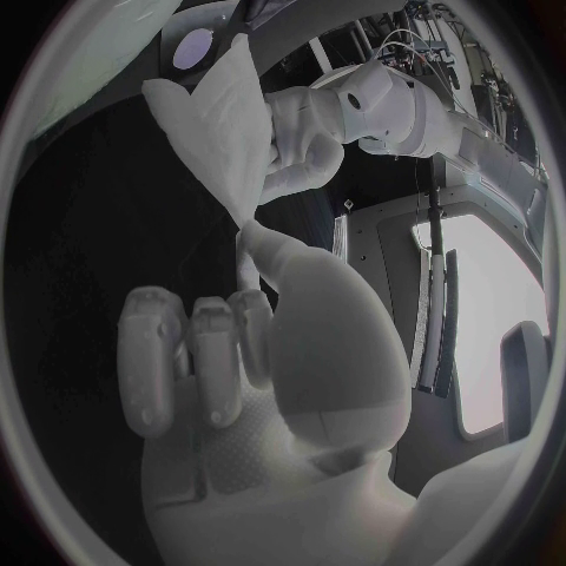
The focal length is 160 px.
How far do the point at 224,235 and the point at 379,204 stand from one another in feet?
8.431

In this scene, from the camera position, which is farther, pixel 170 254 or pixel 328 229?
pixel 328 229

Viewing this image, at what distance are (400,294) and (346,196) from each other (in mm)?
1586

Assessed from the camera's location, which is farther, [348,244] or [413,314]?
[348,244]

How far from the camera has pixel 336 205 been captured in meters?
2.434

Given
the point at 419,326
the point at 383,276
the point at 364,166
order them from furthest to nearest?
the point at 364,166 → the point at 383,276 → the point at 419,326

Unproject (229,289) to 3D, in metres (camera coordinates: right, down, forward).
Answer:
(-0.215, 0.026, 0.675)

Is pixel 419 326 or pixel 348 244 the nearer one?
pixel 419 326

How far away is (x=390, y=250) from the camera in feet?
5.269

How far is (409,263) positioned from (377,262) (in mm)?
372

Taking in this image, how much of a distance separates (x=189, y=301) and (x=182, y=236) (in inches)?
7.54

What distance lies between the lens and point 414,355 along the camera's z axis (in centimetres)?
33.7

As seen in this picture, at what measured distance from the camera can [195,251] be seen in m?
0.551

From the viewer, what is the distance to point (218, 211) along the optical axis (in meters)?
0.655

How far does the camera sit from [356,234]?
2057 millimetres

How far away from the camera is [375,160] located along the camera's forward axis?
184.5cm

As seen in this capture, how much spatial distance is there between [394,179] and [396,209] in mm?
398

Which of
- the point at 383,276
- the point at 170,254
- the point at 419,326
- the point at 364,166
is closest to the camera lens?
the point at 419,326

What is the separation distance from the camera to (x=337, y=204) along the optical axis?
2.415 m

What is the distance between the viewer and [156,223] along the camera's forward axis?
0.421 m

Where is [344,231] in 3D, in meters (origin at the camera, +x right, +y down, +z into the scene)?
(0.994, -0.605, 2.207)

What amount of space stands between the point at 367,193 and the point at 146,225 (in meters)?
2.751

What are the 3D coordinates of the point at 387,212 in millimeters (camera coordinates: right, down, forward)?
(1640, -838, 1976)
